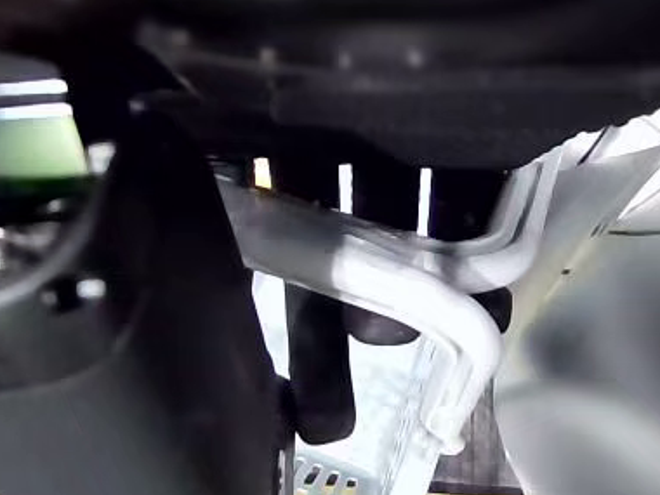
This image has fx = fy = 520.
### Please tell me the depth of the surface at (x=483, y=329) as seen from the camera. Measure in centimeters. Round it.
Close to 8 centimeters.

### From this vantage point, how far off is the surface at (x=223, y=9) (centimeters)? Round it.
Estimated at 5 centimeters.

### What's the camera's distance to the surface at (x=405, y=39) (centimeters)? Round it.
About 5 centimeters from the camera.

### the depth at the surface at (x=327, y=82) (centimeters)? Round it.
Around 5 centimeters.

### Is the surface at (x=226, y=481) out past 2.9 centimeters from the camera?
yes

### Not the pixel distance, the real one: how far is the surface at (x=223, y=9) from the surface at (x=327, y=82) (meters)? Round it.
0.01 meters

